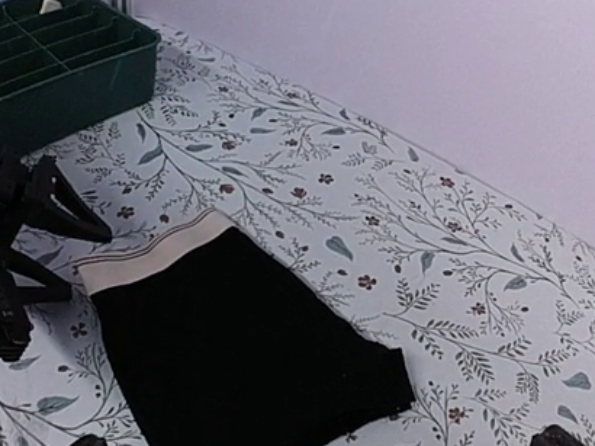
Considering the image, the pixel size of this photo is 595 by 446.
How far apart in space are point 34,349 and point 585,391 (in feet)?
1.52

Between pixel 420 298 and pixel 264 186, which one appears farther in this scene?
pixel 264 186

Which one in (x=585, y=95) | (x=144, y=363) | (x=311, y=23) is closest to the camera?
(x=144, y=363)

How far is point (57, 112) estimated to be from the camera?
19.53 inches

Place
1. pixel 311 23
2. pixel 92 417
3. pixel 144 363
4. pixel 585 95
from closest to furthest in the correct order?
pixel 92 417 → pixel 144 363 → pixel 585 95 → pixel 311 23

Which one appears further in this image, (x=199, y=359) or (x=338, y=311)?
(x=338, y=311)

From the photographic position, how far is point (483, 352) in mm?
394

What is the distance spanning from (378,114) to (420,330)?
31.8cm

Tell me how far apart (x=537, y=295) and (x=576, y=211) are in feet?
0.45

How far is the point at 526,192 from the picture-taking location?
1.779 feet

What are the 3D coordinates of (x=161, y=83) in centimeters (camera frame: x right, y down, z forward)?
(-18.5, -18.8, 63.6)

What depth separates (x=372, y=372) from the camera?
1.167ft

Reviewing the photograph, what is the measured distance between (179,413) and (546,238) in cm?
42.5

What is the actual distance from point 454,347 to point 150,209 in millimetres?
307

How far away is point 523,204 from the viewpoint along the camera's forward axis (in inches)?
21.66

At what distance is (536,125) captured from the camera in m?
0.49

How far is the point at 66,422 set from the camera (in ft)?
1.00

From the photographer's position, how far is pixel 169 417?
1.043 ft

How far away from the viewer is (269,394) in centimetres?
34.2

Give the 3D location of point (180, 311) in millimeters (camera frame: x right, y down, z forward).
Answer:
(-91, 69, 374)

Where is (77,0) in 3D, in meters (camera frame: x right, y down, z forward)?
(-0.339, -0.336, 0.653)

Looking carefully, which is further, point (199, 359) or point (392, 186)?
point (392, 186)

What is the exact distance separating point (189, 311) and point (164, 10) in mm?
590
